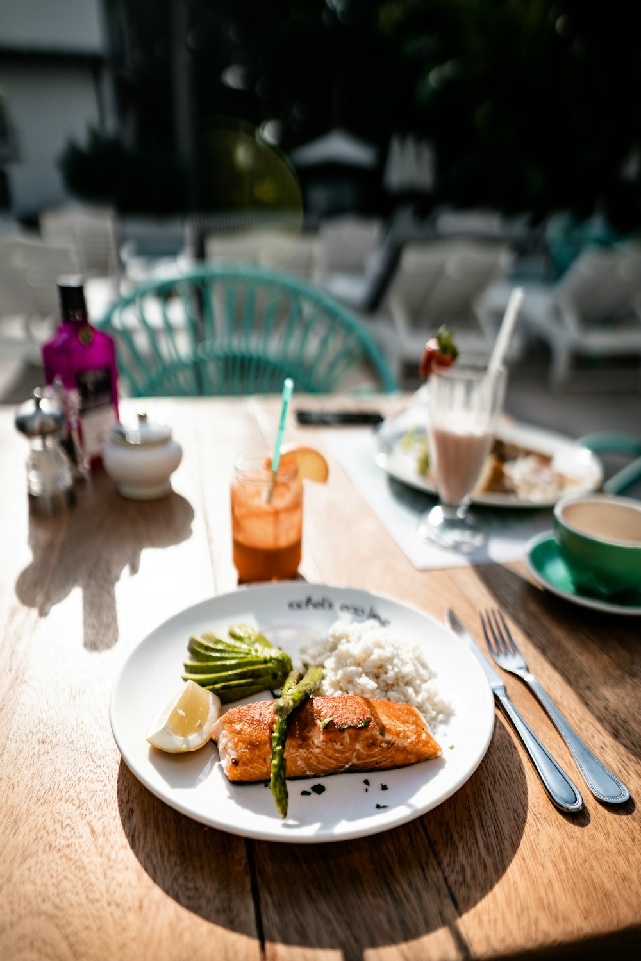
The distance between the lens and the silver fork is 62.2 cm.
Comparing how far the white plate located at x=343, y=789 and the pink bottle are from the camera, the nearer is the white plate.
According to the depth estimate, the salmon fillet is 56.3 cm from the camera.
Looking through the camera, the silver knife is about 61.9 cm away.
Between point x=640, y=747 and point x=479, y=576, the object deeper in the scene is point x=479, y=576.
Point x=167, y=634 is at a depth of 67.5 cm.
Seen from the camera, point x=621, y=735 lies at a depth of 63.2 cm.
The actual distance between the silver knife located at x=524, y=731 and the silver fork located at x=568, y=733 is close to 3.3 cm.
